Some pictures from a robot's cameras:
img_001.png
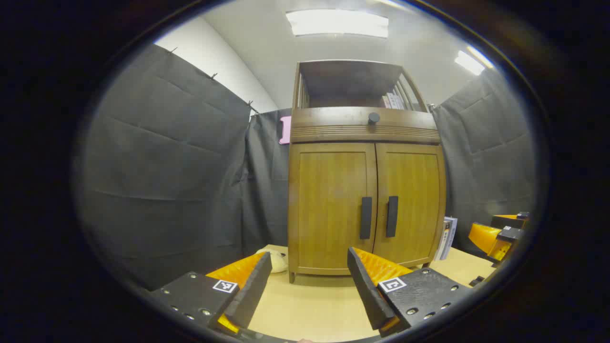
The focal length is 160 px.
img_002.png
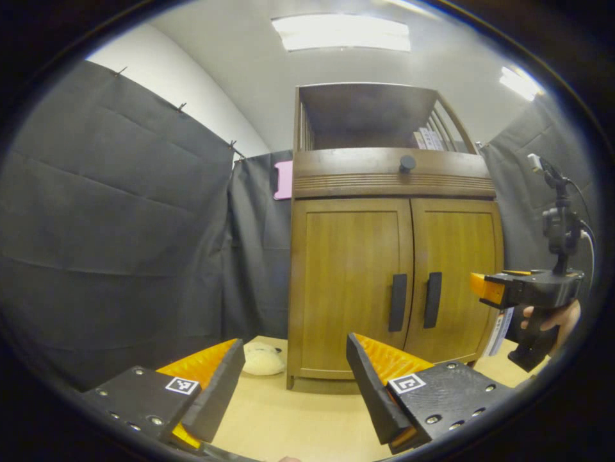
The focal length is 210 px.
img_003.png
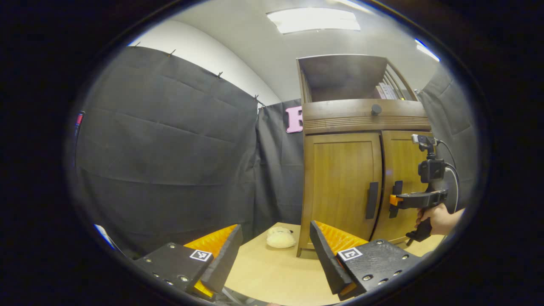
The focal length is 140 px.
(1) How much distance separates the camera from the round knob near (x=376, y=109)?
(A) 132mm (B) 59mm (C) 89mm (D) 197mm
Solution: D
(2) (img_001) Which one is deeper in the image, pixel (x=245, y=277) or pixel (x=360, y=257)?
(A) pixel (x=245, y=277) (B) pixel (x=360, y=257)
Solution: B
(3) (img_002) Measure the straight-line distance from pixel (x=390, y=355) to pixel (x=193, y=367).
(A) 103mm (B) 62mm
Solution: A
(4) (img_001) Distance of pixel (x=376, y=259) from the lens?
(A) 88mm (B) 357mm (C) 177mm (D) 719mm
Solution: A
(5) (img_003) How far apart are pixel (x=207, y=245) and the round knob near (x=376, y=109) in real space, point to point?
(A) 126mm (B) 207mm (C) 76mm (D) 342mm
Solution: D
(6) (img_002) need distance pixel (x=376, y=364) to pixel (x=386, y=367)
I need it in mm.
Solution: 7mm
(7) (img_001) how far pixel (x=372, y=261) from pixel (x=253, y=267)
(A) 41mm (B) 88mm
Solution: B
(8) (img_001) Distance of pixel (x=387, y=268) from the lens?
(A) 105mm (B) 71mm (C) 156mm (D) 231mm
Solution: B
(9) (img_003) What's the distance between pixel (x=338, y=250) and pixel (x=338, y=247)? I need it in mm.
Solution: 5mm
